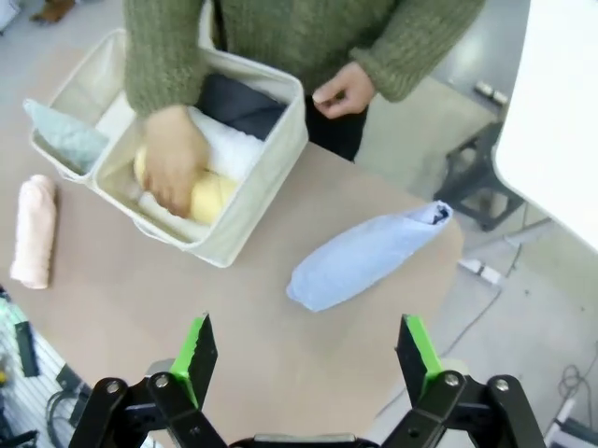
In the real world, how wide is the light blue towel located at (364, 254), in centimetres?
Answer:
7.9 cm
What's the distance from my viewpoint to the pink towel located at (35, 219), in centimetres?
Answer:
51.1 cm
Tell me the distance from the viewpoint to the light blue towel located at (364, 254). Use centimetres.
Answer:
41.0 cm
